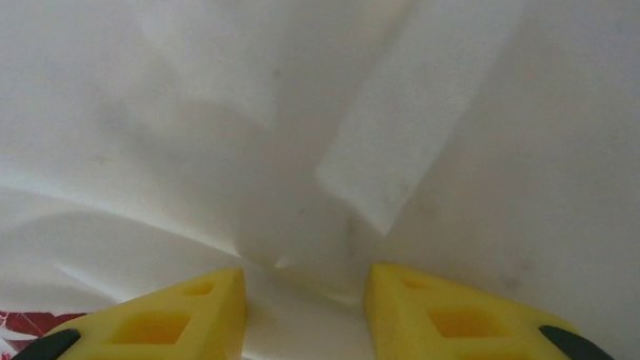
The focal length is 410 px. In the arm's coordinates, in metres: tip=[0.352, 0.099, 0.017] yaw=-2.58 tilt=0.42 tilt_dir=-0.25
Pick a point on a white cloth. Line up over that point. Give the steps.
White cloth: at (299, 81)
Where the gripper would land: (312, 279)
Gap right in the picture ≈ -0.003 m
Gap up in the picture ≈ 0.047 m
Picture right, in the arm's axes = (cos(yaw), sin(yaw)) = (cos(-2.58), sin(-2.58)) = (-0.846, -0.533)
Picture up, in the arm's axes = (-sin(yaw), cos(yaw)) = (0.533, -0.846)
Move = gap right × picture right + gap up × picture up = -0.003 × (-0.846, -0.533) + 0.047 × (0.533, -0.846) = (0.028, -0.038) m
New position = tip + move = (0.352, 0.099) + (0.028, -0.038) = (0.380, 0.061) m
Length of the move = √(0.028² + (-0.038)²) = 0.047 m
Lined up before moving (within 0.02 m)? 0.047 ≥ 0.02, so no
